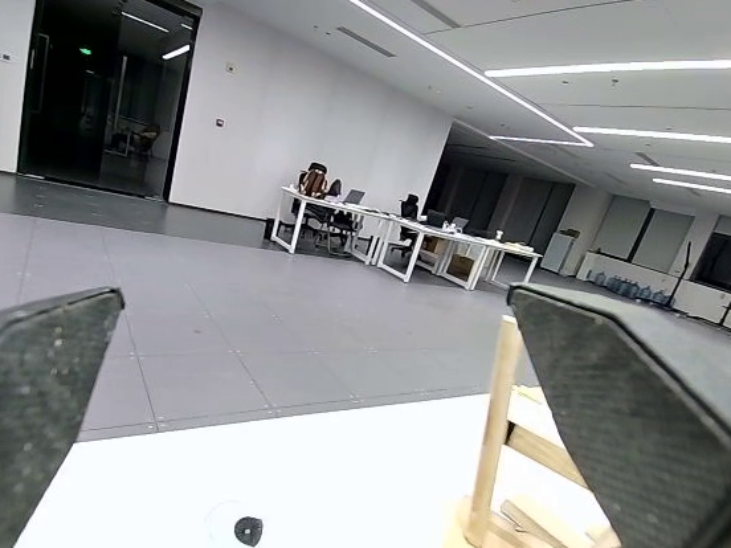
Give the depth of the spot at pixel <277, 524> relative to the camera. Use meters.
0.374 m.
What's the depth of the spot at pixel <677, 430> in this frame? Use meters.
0.055 m.
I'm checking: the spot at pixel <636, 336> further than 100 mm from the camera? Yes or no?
No.
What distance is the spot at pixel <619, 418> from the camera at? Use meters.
0.064 m.
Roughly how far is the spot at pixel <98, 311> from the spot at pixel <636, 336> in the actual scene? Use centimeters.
10.1 cm.
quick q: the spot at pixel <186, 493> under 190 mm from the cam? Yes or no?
No.
